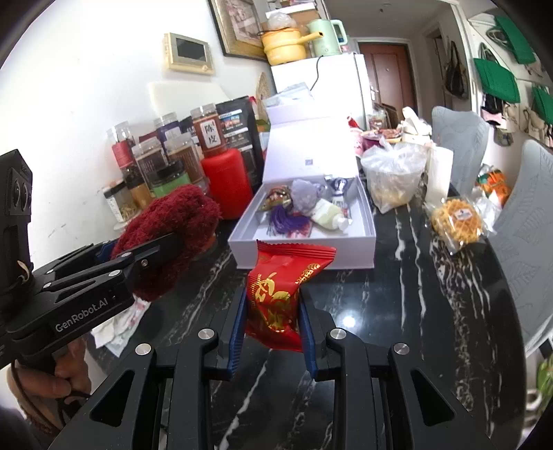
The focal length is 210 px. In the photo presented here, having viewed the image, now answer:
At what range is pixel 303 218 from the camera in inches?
15.86

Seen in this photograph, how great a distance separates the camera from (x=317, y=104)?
1.639 feet

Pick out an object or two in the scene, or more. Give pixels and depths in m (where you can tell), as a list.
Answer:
- clear bag [391, 180]
- white box [351, 252]: 0.285 m
- pale green tube [328, 214]: 0.375 m
- purple tassel [286, 221]: 0.398 m
- wrapped waffle [455, 218]

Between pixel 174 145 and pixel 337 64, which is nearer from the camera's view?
pixel 174 145

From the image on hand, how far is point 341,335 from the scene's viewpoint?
0.08 meters

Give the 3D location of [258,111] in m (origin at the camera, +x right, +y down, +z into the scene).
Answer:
(-0.052, -0.460, 0.688)

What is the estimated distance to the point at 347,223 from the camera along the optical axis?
1.151ft

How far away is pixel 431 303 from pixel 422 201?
0.28 m

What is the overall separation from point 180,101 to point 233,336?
0.70m

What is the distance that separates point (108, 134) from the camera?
1.097 ft

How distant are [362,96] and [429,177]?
0.80 m

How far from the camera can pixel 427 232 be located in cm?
31.6

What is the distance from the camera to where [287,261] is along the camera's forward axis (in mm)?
114

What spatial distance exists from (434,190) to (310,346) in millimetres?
452

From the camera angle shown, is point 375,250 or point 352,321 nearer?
point 352,321

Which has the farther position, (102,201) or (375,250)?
(102,201)

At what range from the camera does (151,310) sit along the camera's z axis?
31.4cm

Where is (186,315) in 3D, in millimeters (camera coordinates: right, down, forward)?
(-132, 122, 295)
